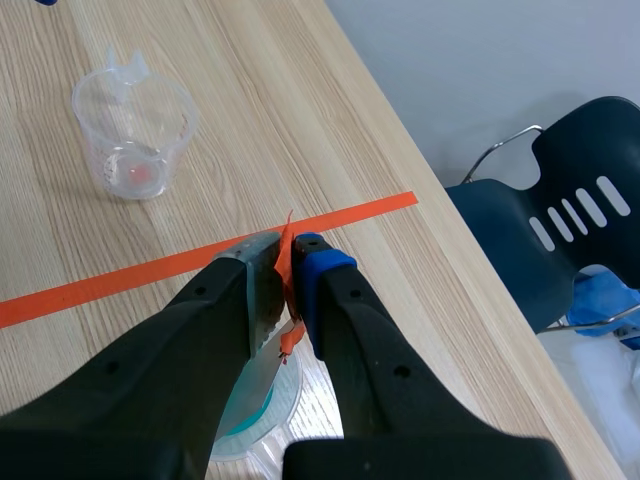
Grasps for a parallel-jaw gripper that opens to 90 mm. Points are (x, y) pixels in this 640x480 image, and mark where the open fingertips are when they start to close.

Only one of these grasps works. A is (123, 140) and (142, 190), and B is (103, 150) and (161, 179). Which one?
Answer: A

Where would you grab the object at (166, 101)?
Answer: [[68, 99], [112, 112]]

